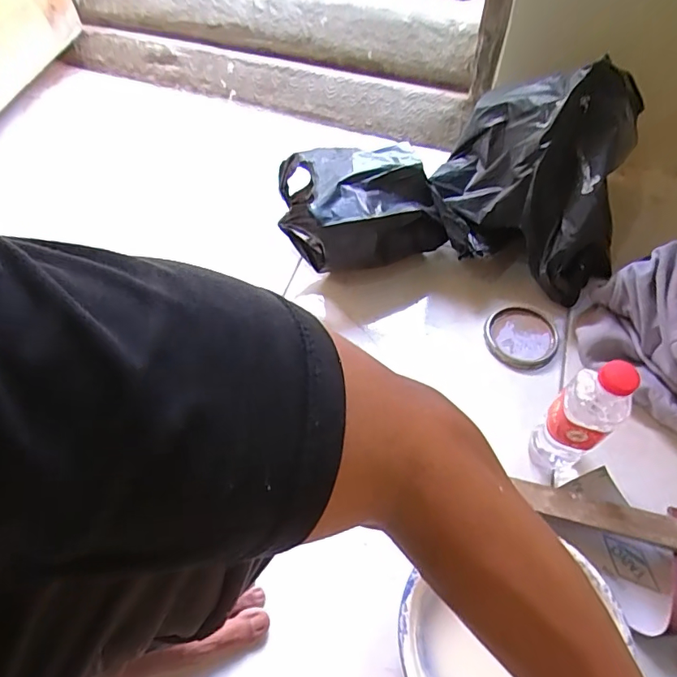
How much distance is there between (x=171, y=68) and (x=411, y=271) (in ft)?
2.291

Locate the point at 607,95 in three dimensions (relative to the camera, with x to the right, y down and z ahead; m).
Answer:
(0.329, -0.297, 0.602)

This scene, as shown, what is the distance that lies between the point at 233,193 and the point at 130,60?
35.2cm

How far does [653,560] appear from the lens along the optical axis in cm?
52.4

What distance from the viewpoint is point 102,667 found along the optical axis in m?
0.232

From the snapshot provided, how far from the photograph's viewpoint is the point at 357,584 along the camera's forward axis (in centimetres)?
51.7

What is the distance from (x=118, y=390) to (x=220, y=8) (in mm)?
1180

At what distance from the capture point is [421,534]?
0.193 meters

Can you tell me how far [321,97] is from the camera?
952 mm

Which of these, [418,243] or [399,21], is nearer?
[418,243]

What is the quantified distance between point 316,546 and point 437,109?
772 millimetres

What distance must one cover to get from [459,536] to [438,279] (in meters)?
0.584

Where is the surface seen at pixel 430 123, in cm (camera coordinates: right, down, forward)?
(17.1, -39.8, 91.4)

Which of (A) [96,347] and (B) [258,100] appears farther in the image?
(B) [258,100]

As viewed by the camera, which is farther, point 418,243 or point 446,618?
point 418,243

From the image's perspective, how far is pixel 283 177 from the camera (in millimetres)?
747

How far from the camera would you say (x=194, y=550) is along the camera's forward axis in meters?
0.164

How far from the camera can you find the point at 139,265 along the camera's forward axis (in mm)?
163

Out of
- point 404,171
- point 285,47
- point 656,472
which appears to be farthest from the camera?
point 285,47

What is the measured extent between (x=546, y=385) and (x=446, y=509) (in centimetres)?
50.3

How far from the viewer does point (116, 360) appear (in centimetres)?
13.5

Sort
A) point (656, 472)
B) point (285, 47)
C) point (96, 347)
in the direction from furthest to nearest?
point (285, 47) > point (656, 472) > point (96, 347)

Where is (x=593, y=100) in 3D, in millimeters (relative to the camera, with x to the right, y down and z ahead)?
(313, -292, 605)
